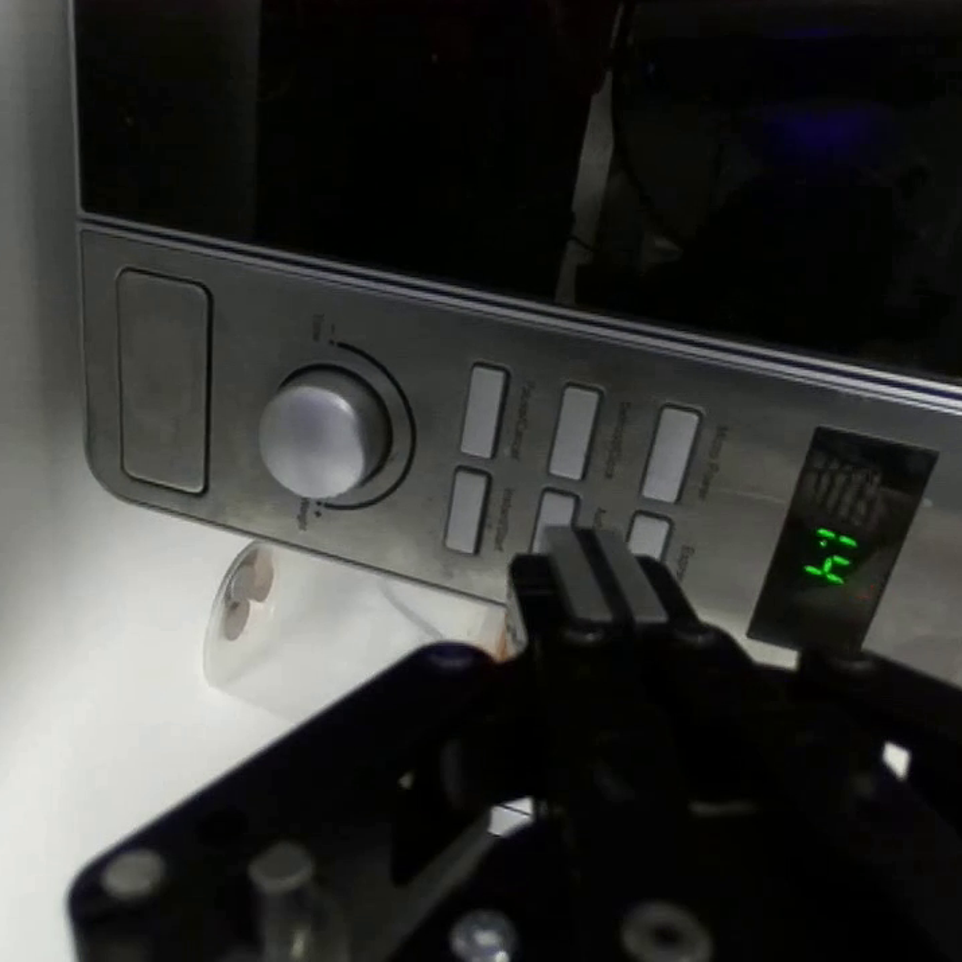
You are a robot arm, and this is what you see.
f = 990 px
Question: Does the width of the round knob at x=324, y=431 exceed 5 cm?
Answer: no

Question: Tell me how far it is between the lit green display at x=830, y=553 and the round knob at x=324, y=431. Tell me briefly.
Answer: About 11.8 cm, straight-line.

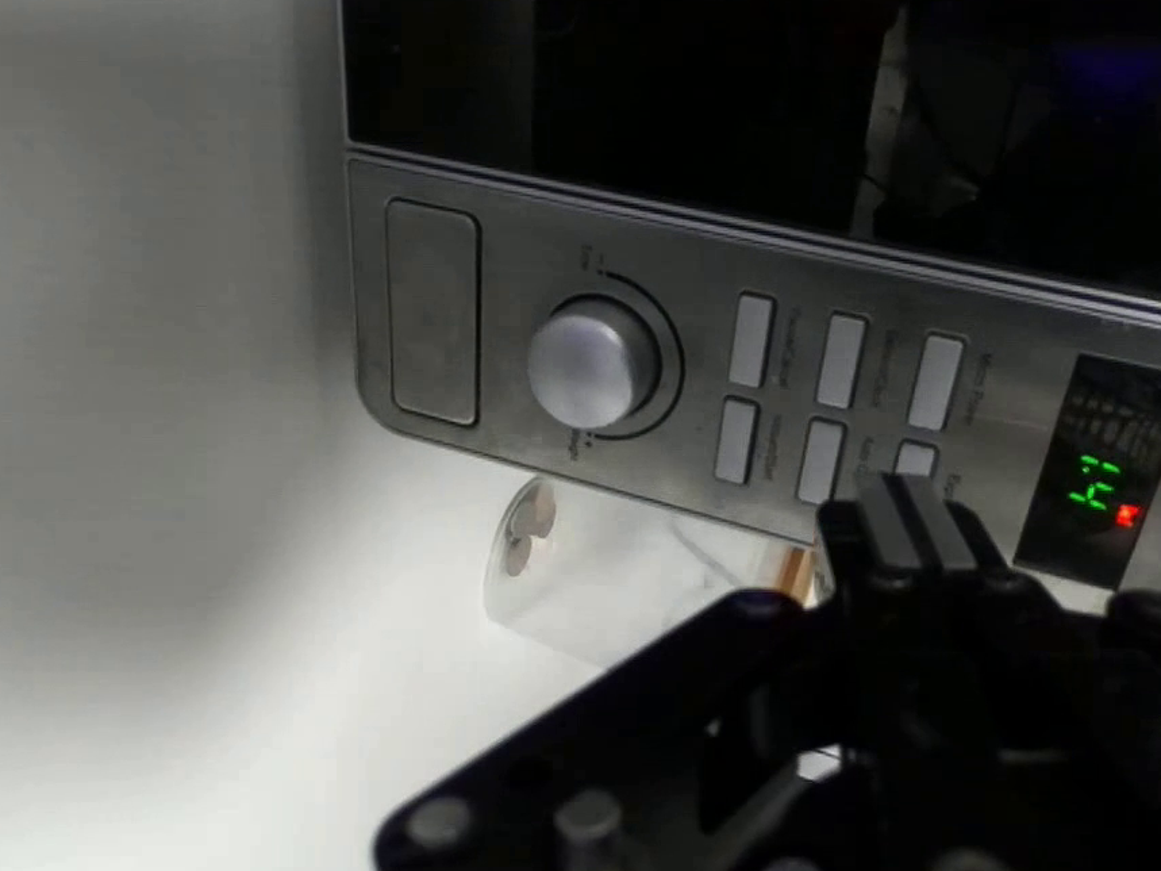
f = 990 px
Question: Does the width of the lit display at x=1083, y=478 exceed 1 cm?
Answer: yes

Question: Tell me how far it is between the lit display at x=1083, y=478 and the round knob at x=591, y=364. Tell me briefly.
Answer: About 11.6 cm, straight-line.

